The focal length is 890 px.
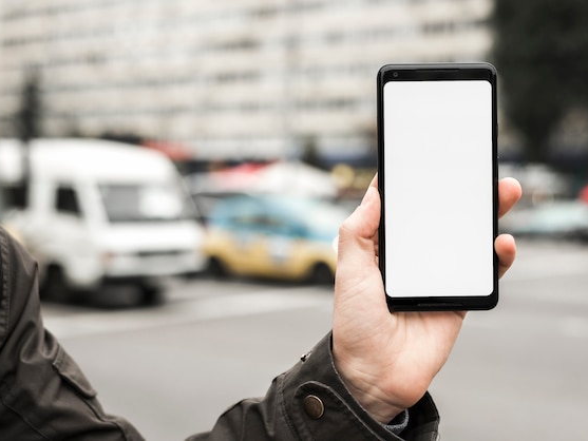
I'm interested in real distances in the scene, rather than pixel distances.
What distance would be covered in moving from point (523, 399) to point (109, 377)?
3.34m

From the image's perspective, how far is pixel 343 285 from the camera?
1348 millimetres

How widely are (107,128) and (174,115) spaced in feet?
23.2

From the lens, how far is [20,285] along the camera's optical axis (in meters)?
1.51

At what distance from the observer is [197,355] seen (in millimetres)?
8463

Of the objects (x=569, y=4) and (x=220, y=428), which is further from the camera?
(x=569, y=4)

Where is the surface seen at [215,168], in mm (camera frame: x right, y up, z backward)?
(-5359, 3585, -60995)

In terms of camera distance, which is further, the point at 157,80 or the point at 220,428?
the point at 157,80

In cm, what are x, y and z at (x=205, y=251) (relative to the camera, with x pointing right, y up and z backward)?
(-159, -56, -1595)

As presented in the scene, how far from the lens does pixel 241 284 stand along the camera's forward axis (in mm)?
15182

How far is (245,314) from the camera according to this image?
1144 centimetres

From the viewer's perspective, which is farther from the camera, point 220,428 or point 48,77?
point 48,77

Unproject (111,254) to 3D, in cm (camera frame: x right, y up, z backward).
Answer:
(-239, -45, -1167)

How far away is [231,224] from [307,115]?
45.0m

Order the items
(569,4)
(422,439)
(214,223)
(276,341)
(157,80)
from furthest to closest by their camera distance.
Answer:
(157,80)
(569,4)
(214,223)
(276,341)
(422,439)

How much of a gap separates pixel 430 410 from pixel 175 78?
67.1 m

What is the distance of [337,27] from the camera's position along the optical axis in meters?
57.4

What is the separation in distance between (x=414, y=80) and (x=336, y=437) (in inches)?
23.8

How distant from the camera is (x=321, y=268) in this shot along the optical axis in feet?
47.1

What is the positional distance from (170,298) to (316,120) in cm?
4706

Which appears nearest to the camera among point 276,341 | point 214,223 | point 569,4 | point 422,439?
point 422,439

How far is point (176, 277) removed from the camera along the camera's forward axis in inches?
488

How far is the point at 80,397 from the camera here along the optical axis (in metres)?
1.55
